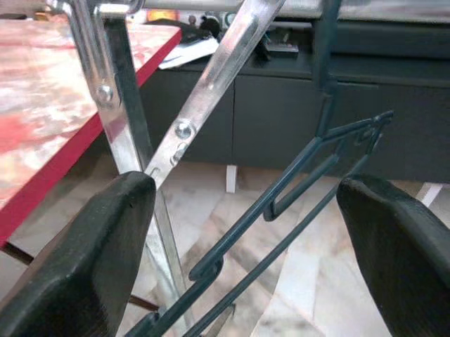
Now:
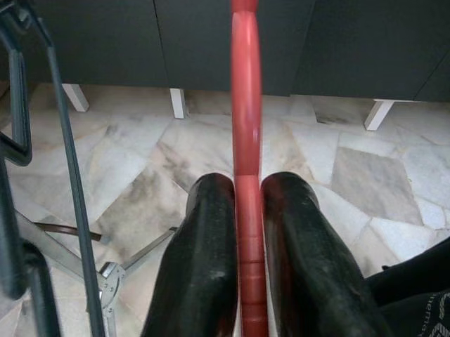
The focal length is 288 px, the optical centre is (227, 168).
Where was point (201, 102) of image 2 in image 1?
[250, 179]
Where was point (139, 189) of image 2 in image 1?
[193, 261]
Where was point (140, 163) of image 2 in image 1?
[194, 234]
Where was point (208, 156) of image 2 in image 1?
[259, 230]
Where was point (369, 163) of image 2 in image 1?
hidden
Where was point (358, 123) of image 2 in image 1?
hidden
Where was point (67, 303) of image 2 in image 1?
out of view
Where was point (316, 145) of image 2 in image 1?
hidden
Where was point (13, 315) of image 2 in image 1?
out of view
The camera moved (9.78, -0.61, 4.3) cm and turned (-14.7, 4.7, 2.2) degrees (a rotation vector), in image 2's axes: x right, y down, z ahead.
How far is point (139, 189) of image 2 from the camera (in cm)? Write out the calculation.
Match in image 1: (193, 261)
Lens distortion: small
With the camera's turn undone = (193, 261) rotated by (14.7, -4.7, -2.2) degrees = (173, 186)
Shift in x = 173 - 139 = 34 px
Pixels from centre = 173 - 227 = -54 px
Depth = (focal length × move right - pixels from centre × move ahead) / shift = (288 × 9.78 - (-54) × 4.3) / 34 = (2816.64 - (-232.2)) / 34 = 3048.84 / 34 = 89.7 cm
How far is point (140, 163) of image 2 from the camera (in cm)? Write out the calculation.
Match in image 1: (194, 234)
Lens distortion: small
With the camera's turn undone = (194, 234) rotated by (14.7, -4.7, -2.2) degrees = (172, 161)
Shift in x = 172 - 140 = 32 px
Pixels from centre = 172 - 227 = -55 px
Depth = (focal length × move right - pixels from centre × move ahead) / shift = (288 × 9.78 - (-55) × 4.3) / 32 = (2816.64 - (-236.5)) / 32 = 3053.14 / 32 = 95.4 cm
